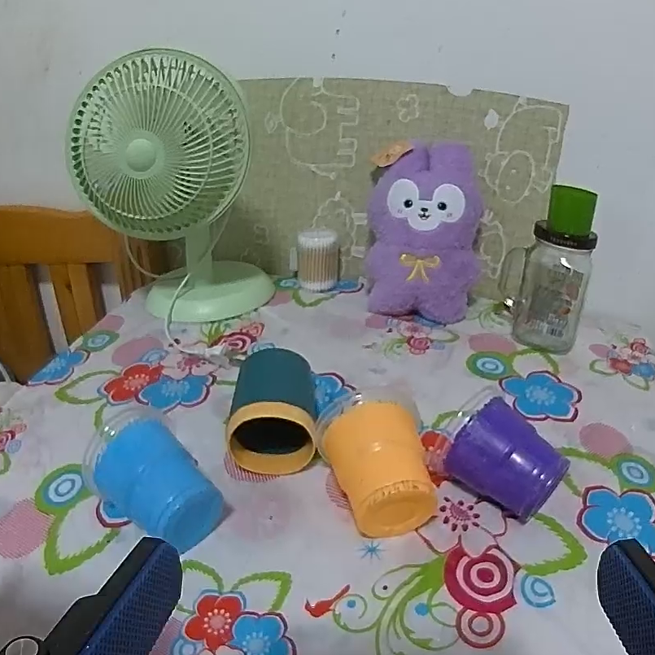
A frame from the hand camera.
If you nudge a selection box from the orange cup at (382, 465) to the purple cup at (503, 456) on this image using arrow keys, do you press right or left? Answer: right
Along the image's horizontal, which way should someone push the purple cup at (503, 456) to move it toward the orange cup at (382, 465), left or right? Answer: left
